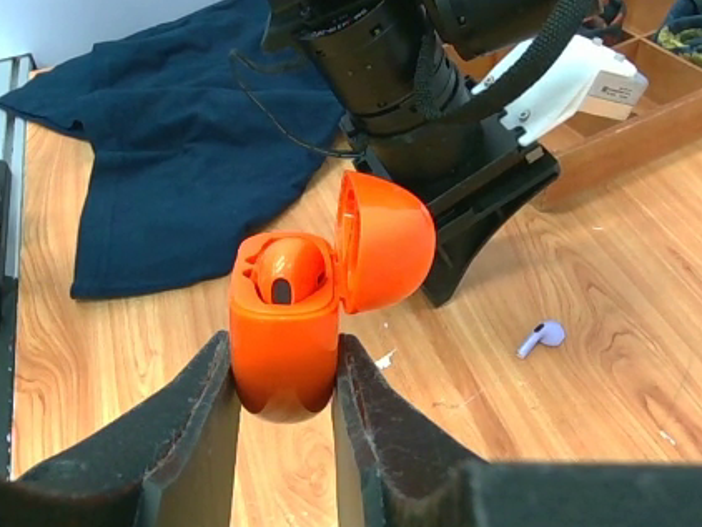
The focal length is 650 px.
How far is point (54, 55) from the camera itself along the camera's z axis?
2.327 ft

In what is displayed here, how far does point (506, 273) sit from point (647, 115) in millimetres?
165

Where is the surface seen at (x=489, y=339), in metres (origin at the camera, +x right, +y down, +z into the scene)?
(0.086, 0.048, 0.407)

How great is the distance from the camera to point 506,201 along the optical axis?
35.0 cm

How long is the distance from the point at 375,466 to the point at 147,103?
21.91 inches

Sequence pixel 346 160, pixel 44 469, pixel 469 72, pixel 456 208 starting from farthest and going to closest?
pixel 469 72, pixel 346 160, pixel 456 208, pixel 44 469

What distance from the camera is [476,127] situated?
1.071 ft

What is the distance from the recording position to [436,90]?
300mm

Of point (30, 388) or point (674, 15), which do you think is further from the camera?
point (674, 15)

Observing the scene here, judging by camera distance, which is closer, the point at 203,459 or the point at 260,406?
the point at 203,459

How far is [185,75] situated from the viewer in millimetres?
622

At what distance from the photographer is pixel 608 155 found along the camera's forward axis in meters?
0.48

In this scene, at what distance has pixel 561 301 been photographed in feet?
1.39

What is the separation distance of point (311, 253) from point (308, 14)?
18.3cm

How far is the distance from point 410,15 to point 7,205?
39.1 centimetres

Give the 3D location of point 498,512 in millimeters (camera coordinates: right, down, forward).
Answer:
(8, 13, 34)

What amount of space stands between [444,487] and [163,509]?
40mm

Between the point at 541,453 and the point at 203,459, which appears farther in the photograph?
the point at 541,453

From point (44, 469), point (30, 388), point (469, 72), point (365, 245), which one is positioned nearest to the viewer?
point (44, 469)

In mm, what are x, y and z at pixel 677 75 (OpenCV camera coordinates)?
(265, -153, 537)

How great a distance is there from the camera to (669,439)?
35.5 centimetres

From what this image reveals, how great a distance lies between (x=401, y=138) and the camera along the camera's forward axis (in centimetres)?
31.6

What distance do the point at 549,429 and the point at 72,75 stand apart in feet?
1.85
